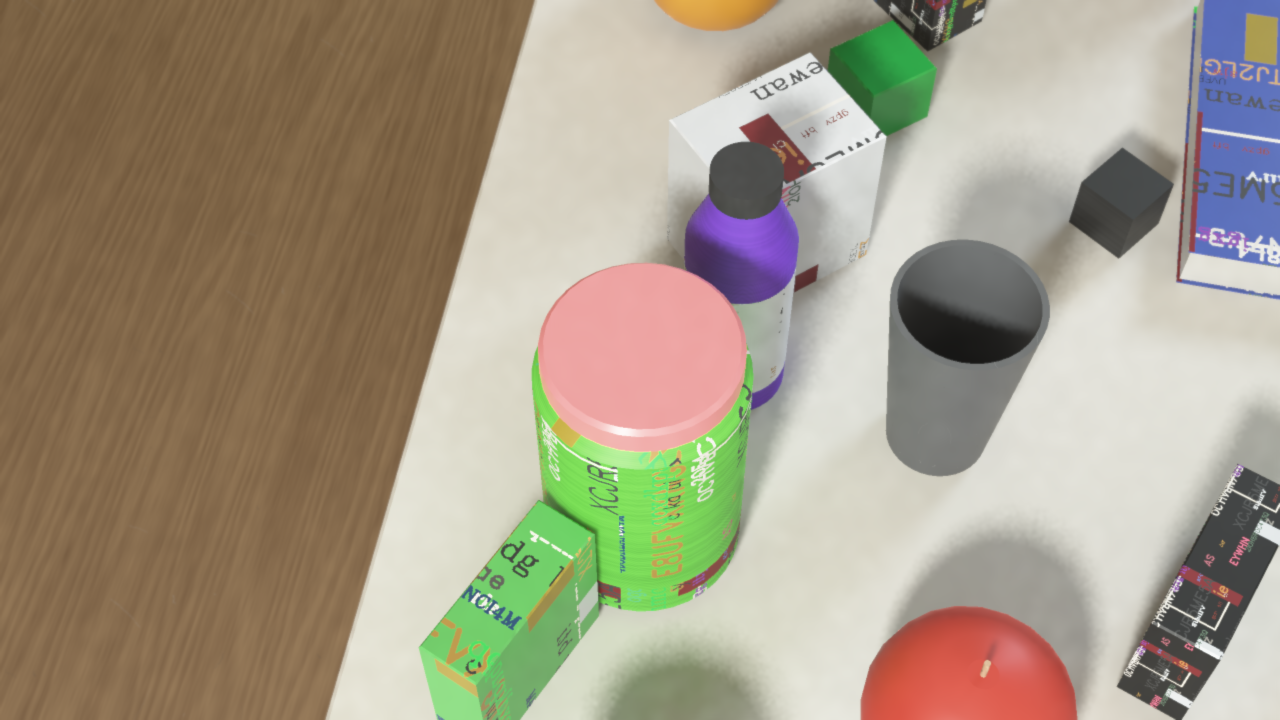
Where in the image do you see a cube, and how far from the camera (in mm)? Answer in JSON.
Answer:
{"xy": [885, 76], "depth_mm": 897}

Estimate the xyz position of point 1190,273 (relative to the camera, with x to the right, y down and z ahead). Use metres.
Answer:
(0.265, -0.042, 0.870)

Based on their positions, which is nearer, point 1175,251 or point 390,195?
point 1175,251

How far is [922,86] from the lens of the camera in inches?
35.67

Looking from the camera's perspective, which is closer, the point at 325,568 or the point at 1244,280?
the point at 1244,280

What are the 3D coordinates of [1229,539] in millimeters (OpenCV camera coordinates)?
(237, 72, 726)

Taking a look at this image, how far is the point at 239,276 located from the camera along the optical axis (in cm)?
178.4

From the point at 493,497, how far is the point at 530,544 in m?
0.103

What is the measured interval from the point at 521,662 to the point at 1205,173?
1.371 ft

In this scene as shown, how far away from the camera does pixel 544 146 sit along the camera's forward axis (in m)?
0.922

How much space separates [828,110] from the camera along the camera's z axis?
2.678 feet

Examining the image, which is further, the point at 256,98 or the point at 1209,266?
the point at 256,98

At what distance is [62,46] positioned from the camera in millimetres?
1951

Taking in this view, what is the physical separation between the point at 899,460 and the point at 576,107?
259 mm

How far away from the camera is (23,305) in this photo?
1.766 m

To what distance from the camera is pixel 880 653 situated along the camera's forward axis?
713 millimetres

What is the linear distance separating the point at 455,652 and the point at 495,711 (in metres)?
0.044

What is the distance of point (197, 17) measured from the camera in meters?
1.974
